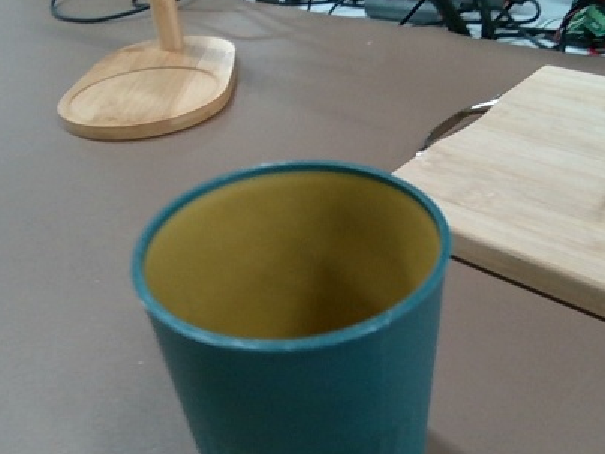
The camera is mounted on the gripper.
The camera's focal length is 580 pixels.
does the cup seen at <289, 364> exceed 54 mm in distance from the camera
Return a boolean.
True
Who's closer to the camera, the spot at pixel <198, 72> or the spot at pixel <63, 421>?
The spot at pixel <63, 421>
Please determine how far apart the cup seen at <289, 364> and the spot at pixel <271, 216> are.
81 mm
The spot at pixel <198, 72> and the spot at pixel <478, 200>: distance?
307 mm
How far does the spot at pixel <478, 200> lie from the point of view of this shot?
306 mm
